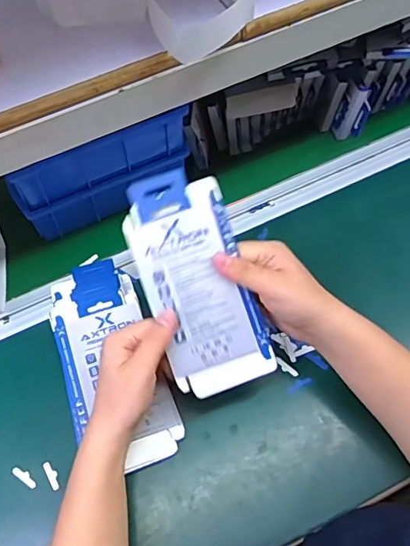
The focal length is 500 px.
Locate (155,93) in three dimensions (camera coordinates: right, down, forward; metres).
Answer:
(-0.046, -0.162, 0.455)

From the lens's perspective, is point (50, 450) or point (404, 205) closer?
point (50, 450)

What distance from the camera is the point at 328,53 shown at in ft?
1.804

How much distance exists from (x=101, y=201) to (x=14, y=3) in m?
0.211

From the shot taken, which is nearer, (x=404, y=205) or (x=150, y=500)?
(x=150, y=500)

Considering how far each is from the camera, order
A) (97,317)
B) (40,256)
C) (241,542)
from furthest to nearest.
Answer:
1. (40,256)
2. (97,317)
3. (241,542)

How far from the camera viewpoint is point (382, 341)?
17.44 inches

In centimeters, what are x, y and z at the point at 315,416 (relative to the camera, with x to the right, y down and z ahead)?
(10.4, 13.6, 48.7)

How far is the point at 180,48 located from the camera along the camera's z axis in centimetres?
37.5

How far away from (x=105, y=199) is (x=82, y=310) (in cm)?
13.1

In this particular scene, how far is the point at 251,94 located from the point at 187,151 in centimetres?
9.6

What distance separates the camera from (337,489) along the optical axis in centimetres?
45.8

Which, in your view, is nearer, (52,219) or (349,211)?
(52,219)

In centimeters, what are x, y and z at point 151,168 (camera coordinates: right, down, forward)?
(-6.0, -11.6, 56.0)

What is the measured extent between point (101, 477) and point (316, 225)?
0.355m

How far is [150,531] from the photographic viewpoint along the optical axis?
43.0 centimetres

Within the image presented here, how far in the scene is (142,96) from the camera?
45.3 centimetres

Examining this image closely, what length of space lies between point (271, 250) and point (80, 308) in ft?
0.683

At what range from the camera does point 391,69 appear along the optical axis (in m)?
0.611

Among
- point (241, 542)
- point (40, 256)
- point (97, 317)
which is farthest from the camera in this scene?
point (40, 256)

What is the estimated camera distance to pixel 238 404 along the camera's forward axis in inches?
19.48

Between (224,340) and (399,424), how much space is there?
0.167m

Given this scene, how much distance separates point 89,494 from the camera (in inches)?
15.14
